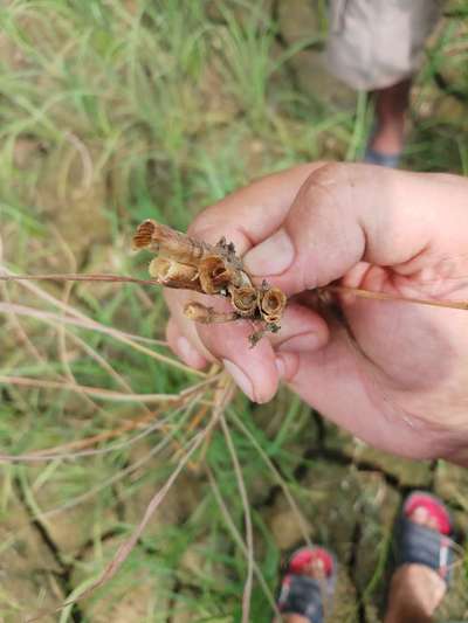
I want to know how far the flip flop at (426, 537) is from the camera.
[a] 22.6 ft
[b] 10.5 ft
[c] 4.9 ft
[c] 4.9 ft
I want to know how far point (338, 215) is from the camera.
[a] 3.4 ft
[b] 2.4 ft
[a] 3.4 ft
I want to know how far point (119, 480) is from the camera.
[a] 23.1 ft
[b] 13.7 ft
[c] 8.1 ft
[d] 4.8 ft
[d] 4.8 ft
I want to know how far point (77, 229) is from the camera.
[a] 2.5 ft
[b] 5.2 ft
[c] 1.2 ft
[b] 5.2 ft
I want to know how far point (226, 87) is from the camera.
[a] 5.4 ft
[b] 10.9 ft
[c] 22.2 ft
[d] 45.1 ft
[a] 5.4 ft
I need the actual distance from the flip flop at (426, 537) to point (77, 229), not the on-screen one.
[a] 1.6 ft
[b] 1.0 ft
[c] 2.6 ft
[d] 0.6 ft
[c] 2.6 ft
